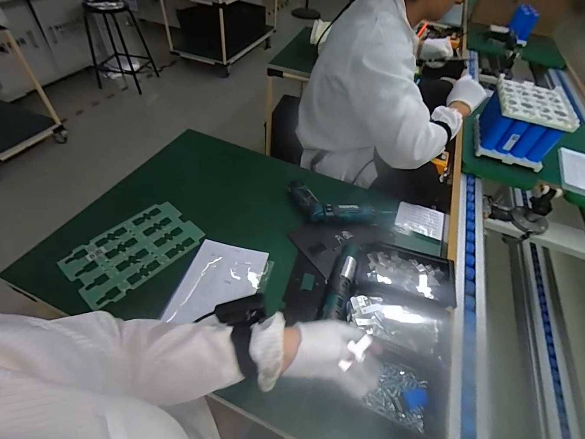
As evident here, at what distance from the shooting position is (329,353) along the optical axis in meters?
0.383

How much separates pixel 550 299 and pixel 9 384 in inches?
55.58

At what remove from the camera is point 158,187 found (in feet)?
4.034

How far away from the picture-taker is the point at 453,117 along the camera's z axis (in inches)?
29.91

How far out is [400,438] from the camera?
448 millimetres

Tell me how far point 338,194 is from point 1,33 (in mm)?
2023

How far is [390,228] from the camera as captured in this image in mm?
737

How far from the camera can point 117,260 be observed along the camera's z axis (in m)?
0.619

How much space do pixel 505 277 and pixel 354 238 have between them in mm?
775

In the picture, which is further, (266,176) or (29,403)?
(266,176)

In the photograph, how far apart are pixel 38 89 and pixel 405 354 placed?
8.571 feet

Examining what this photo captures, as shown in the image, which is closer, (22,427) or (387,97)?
(22,427)

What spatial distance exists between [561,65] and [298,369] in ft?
6.524

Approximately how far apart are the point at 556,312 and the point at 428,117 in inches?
35.14

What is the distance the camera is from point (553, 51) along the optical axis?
148.6cm

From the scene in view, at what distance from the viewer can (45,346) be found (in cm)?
25.7

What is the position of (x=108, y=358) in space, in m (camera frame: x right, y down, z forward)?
(-0.199, 0.150, 0.323)

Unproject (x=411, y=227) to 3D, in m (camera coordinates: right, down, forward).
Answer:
(0.295, 0.020, 0.742)

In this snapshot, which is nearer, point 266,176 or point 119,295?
point 119,295

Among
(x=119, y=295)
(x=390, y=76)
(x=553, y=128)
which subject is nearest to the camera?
(x=119, y=295)

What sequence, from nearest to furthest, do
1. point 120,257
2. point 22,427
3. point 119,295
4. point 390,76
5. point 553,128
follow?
point 22,427 → point 119,295 → point 120,257 → point 390,76 → point 553,128

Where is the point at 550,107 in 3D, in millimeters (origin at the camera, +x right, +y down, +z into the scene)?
(699, -303, 811)

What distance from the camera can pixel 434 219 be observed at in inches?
29.94
